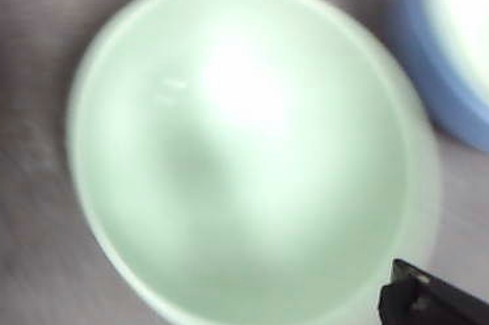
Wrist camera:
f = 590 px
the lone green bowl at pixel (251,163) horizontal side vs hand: right
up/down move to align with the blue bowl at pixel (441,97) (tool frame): 4mm up
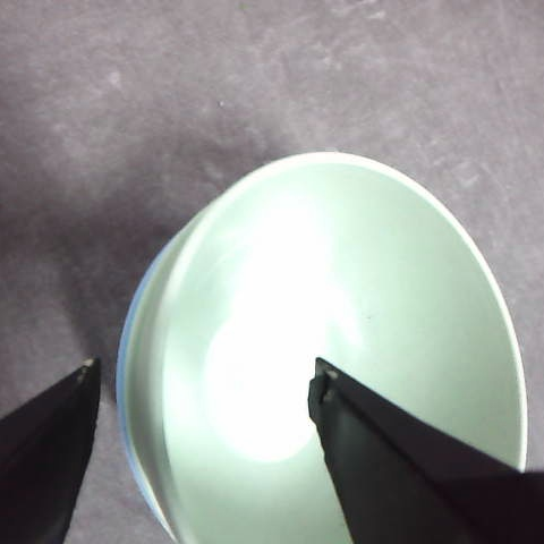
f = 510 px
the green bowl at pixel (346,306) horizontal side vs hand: right
